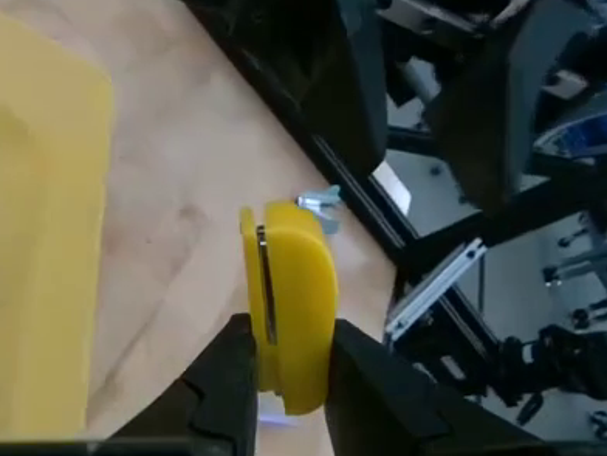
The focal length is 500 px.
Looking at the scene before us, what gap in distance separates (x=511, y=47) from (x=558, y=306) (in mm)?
5193

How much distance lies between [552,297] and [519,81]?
16.914 feet

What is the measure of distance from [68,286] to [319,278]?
0.678 feet

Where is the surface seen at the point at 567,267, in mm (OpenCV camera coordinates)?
(2484, 383, 5095)

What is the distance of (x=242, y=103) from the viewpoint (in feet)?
1.780

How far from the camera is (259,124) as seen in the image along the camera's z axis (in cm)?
55.1

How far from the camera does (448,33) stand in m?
0.194

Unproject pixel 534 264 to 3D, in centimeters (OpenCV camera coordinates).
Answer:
(206.8, 33.6, 481.1)

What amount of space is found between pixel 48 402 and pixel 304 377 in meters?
0.187

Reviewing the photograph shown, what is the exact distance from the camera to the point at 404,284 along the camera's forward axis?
65.9cm

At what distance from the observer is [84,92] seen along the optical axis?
0.302 metres

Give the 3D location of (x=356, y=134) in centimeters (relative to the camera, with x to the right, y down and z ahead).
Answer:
(1.4, -2.5, 14.0)

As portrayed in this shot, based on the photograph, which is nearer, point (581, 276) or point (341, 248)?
point (341, 248)

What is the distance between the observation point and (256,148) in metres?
0.528

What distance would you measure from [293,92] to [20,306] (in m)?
0.209

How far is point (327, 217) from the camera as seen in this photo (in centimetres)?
55.0

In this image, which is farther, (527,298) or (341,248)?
(527,298)

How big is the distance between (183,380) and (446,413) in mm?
37

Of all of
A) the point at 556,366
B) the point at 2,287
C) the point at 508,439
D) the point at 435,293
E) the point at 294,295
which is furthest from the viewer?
the point at 556,366

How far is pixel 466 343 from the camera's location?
0.706 m

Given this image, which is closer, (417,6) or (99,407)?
(417,6)

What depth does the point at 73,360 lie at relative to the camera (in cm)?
21.9

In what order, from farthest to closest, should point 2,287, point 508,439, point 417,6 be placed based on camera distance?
point 2,287, point 417,6, point 508,439
